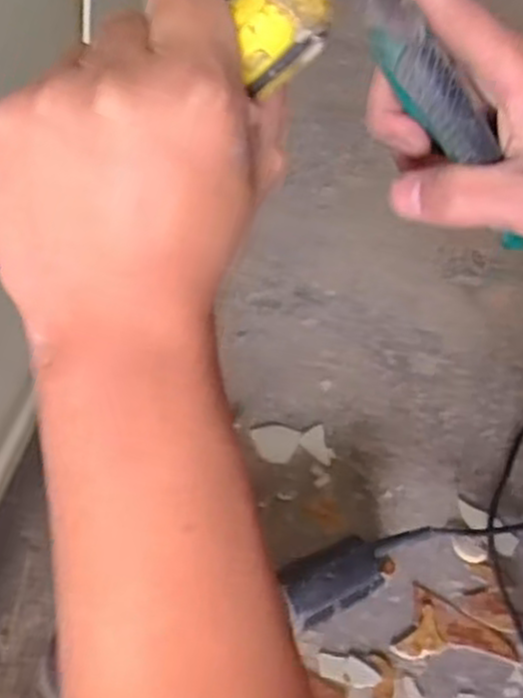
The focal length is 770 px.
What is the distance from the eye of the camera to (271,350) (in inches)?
37.64

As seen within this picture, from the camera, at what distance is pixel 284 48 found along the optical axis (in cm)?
23.6

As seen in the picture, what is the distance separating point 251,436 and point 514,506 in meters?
0.289

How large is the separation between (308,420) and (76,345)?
66.4 cm

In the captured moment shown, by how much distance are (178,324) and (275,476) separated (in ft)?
2.032

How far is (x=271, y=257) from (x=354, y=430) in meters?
0.292

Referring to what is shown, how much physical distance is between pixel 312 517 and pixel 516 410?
0.271 metres

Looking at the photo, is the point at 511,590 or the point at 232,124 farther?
the point at 511,590

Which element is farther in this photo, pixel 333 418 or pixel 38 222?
pixel 333 418

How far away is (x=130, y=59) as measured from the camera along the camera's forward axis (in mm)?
209

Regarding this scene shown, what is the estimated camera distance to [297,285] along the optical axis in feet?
3.368

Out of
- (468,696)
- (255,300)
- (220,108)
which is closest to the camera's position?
(220,108)

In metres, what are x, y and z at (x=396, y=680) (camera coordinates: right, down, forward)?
(0.119, 0.284, 0.695)

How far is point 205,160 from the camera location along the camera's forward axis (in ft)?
0.710

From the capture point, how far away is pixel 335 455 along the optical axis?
0.850 meters

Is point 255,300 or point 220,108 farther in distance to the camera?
point 255,300

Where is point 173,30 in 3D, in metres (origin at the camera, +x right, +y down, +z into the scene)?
(-0.026, -0.093, 0.218)

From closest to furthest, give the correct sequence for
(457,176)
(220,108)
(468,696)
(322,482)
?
(220,108) → (457,176) → (468,696) → (322,482)

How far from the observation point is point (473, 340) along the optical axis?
3.199ft

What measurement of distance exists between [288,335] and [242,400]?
123 millimetres

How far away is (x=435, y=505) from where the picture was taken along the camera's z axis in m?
0.800

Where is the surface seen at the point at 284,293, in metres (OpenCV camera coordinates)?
(0.032, -0.075, 1.019)

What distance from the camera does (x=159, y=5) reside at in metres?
0.222
